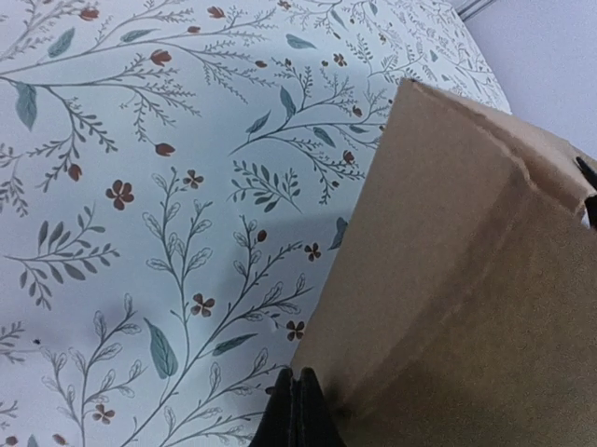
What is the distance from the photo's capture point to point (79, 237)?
0.478 feet

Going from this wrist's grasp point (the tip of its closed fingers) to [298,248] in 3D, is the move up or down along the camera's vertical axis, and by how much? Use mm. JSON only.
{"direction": "up", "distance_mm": 33}

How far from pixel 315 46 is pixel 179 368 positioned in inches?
11.31

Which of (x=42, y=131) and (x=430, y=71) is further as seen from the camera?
(x=430, y=71)

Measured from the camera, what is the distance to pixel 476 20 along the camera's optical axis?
0.586m

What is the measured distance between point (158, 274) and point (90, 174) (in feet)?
0.231

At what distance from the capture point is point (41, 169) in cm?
14.1

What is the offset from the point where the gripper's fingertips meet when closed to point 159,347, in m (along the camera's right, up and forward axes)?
(-0.075, -0.018, 0.061)

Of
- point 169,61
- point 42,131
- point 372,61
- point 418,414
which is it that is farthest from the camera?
point 372,61

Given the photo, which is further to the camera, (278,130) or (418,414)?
(278,130)

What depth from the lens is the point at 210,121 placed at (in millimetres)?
202

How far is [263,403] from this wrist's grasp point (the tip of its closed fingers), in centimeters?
10.4

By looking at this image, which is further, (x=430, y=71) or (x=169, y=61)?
(x=430, y=71)

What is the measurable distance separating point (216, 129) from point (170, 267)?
0.312 feet

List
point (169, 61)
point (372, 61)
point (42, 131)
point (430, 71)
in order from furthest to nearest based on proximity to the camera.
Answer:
point (430, 71) → point (372, 61) → point (169, 61) → point (42, 131)

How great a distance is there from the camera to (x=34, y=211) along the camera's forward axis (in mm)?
135

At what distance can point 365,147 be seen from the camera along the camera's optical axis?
269mm

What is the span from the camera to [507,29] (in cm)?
53.2

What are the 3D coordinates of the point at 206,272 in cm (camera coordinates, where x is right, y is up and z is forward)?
(-5.2, -3.1, 17.8)

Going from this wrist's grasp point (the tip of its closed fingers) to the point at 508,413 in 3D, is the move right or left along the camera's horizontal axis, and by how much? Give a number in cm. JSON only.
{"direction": "right", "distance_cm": 4.2}

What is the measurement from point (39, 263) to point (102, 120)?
92 mm

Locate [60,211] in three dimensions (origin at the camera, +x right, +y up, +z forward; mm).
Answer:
(-130, 4, 143)

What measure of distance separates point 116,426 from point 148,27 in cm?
26.6

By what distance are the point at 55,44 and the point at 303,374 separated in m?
0.248

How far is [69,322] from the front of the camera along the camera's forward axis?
0.132m

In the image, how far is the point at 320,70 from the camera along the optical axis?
266 millimetres

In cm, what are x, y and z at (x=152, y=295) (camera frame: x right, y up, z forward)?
(-7.9, -4.2, 15.9)
